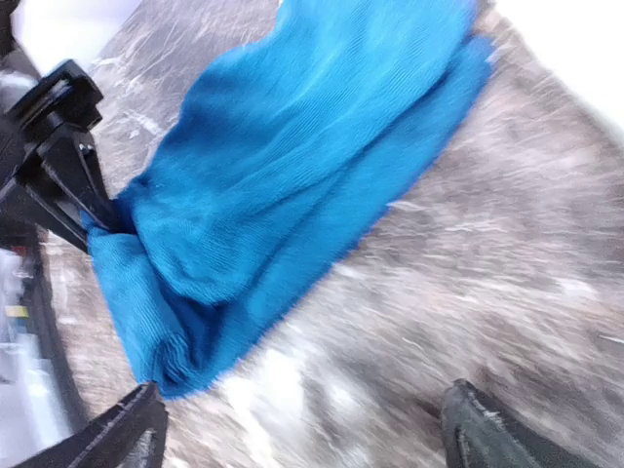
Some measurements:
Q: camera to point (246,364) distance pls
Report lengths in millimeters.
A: I'd say 141 mm.
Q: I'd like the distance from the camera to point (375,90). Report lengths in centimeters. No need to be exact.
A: Maybe 14 cm.
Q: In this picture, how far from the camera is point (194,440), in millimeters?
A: It's 143 mm away.
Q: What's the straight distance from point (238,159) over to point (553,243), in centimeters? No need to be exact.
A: The distance is about 15 cm.
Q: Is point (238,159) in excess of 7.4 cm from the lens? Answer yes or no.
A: Yes
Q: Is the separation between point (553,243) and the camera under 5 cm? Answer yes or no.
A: No
